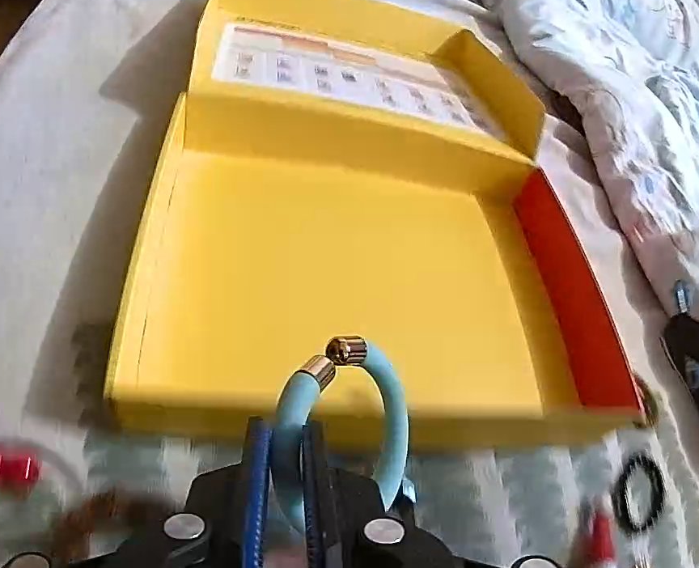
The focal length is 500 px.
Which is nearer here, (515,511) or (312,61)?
(515,511)

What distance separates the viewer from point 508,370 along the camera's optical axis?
1.137 ft

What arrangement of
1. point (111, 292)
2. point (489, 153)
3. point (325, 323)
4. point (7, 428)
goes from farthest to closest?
point (489, 153)
point (325, 323)
point (111, 292)
point (7, 428)

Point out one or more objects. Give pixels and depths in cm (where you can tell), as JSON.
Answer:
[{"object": "yellow box", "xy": [325, 275], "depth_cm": 34.9}, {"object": "light blue bangle", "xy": [345, 421]}, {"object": "black ring", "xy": [638, 493]}]

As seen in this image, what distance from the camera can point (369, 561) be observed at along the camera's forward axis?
0.07 metres

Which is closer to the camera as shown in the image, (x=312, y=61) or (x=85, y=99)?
(x=85, y=99)

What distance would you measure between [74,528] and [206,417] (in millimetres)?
95

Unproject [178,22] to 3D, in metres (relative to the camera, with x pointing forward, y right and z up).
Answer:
(0.476, -0.179, 0.293)

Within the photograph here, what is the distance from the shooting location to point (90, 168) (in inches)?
13.19

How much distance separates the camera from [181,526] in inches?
2.86

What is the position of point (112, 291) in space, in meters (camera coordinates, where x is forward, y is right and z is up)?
(0.291, -0.148, -0.004)

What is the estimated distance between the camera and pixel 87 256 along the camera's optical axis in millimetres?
296

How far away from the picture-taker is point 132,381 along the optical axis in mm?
249

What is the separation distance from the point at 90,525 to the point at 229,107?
0.31 meters

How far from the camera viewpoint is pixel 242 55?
43.0 cm

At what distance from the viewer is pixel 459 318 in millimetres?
361

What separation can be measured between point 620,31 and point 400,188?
3.272ft
